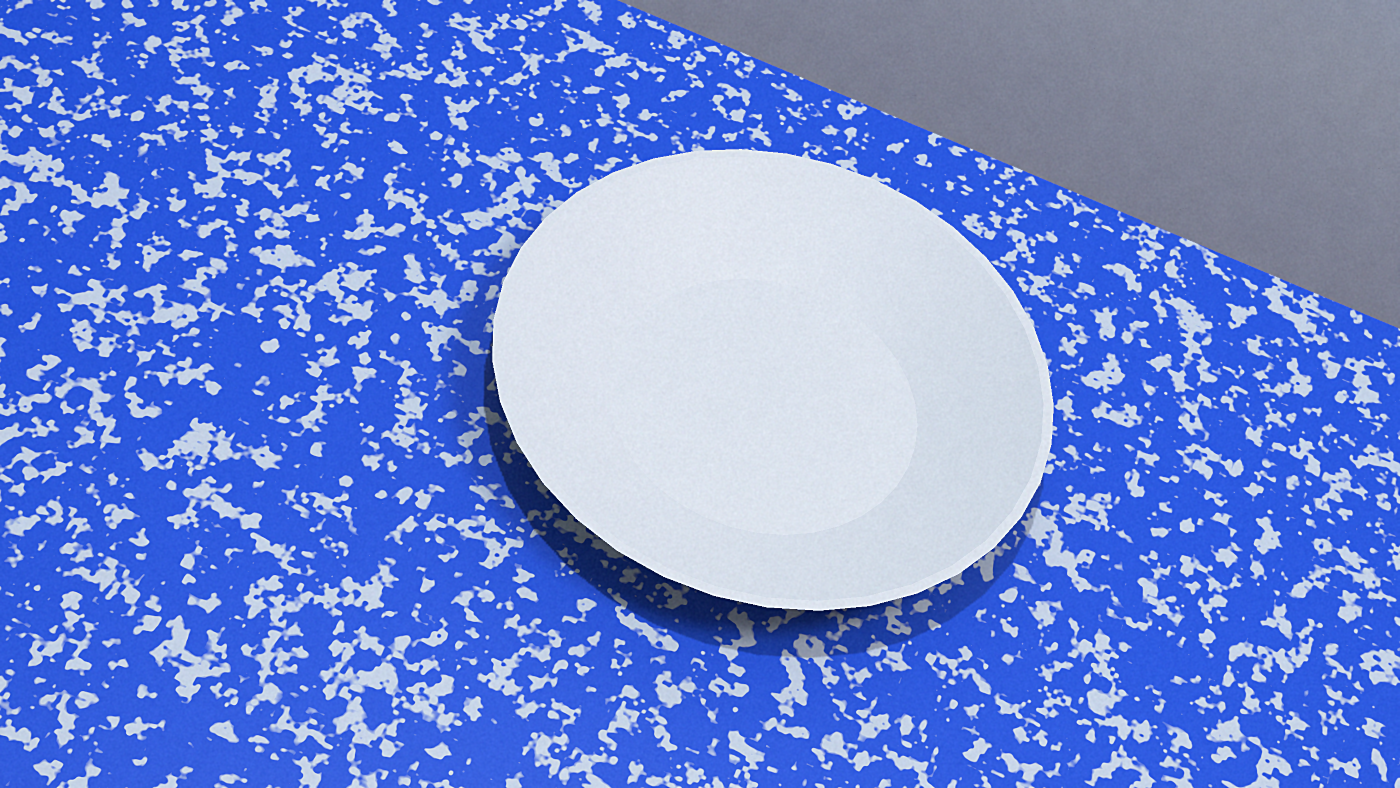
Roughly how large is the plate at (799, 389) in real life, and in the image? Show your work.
Real size: about 16.1 cm
Edges: (505, 279), (1040, 480)
Size in pixels = sqrt((1040 - 505)^2 + (480 - 279)^2) = 572 px
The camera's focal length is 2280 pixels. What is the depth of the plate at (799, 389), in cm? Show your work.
Depth = focal length * real size / size in pixels = 2280 * 16.1 / 572 = 64.2 cm
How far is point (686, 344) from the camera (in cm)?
66.8
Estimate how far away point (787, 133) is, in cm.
73.1
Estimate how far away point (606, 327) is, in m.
0.663
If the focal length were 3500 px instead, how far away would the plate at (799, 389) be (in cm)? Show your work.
Depth = focal length * real size / size in pixels = 3500 * 16.1 / 572 = 98.5 cm
